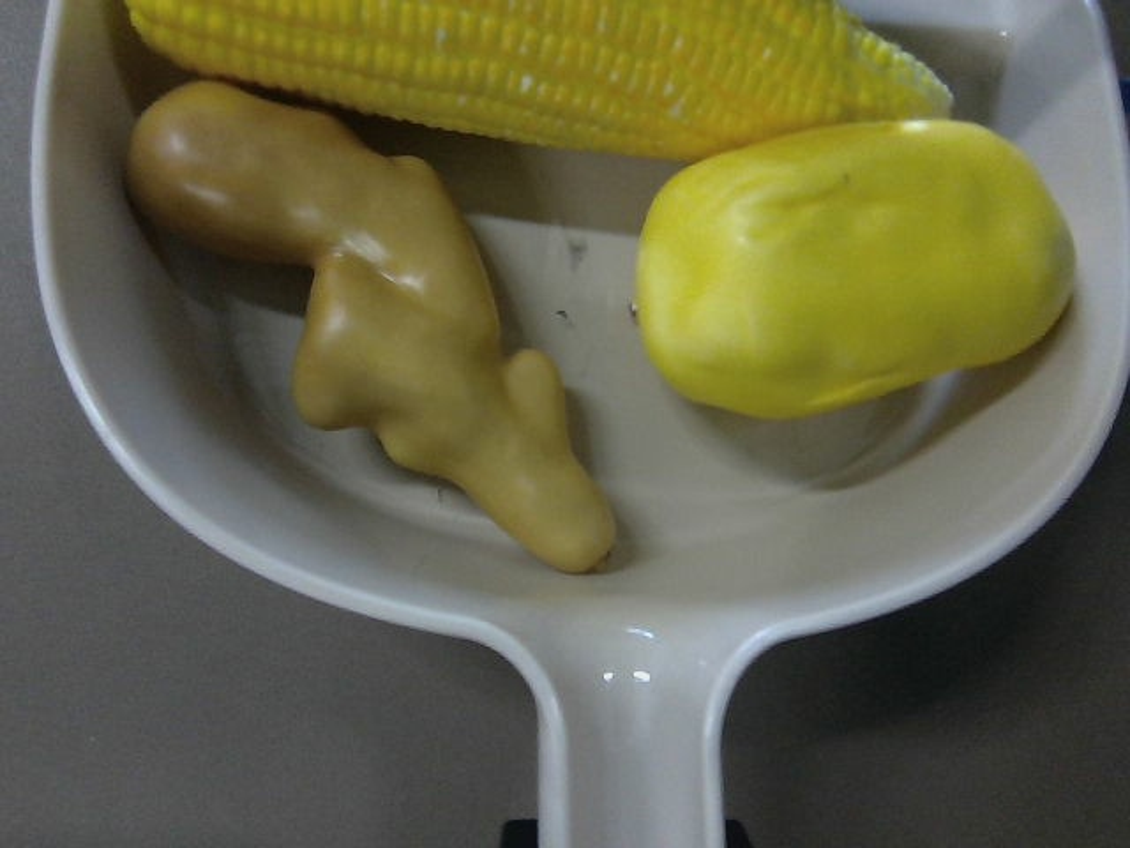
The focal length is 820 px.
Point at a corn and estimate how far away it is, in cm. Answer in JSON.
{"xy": [641, 78], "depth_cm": 16.1}
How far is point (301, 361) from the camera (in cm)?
16.7
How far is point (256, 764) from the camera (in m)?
0.19
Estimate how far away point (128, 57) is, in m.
0.17
